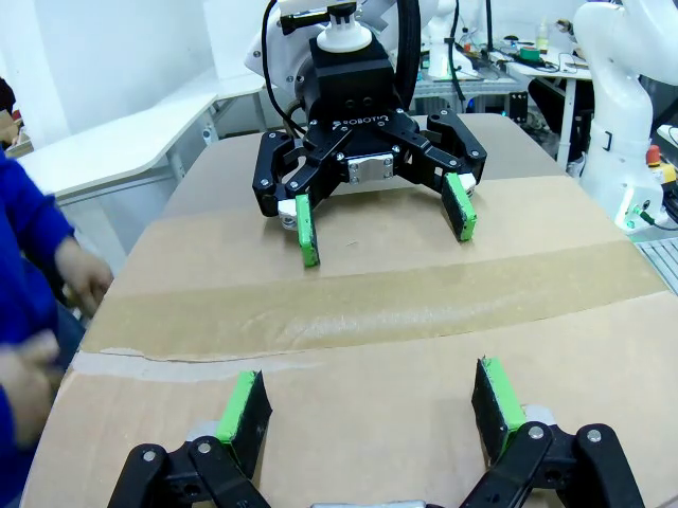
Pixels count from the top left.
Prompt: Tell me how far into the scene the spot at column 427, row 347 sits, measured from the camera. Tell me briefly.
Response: About 15.8 cm from the camera.

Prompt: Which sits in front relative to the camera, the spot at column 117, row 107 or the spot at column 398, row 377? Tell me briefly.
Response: The closer one is the spot at column 398, row 377.

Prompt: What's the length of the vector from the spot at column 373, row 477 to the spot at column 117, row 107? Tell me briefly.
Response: Around 202.7 cm.

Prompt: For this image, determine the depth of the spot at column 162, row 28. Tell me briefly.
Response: The depth is 192.7 cm.

